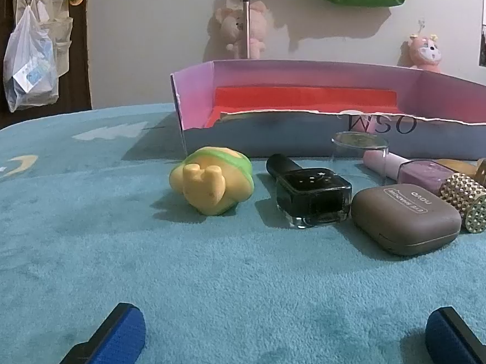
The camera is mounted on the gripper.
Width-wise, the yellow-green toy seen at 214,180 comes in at 0.040 meters.
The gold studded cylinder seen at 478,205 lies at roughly 0.164 meters from the camera.
